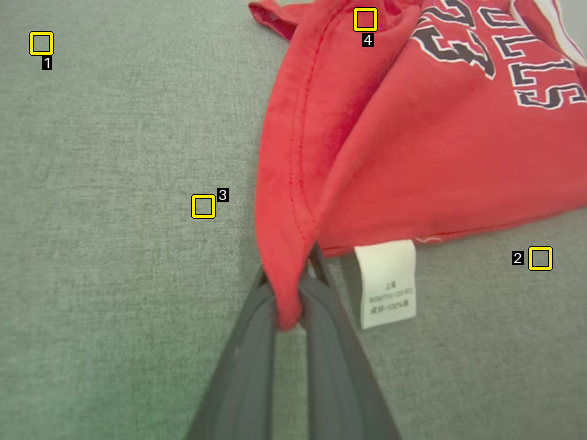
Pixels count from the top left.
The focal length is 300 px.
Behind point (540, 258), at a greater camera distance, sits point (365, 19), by 7.1 centimeters.
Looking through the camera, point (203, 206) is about 12.3 centimeters away.
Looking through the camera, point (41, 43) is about 16.5 centimeters away.
